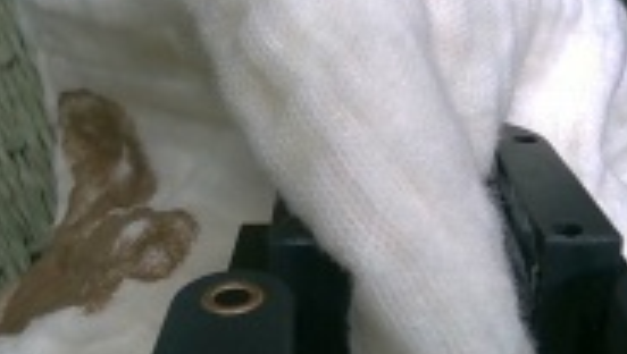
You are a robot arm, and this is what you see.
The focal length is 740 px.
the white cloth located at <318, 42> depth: 8.7 cm
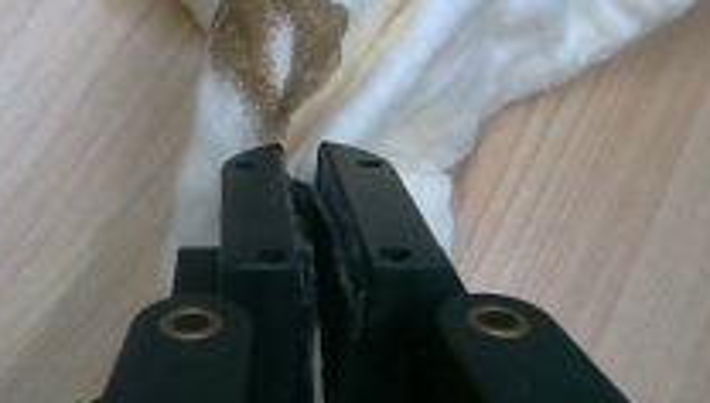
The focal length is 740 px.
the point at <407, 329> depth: 8.1 cm
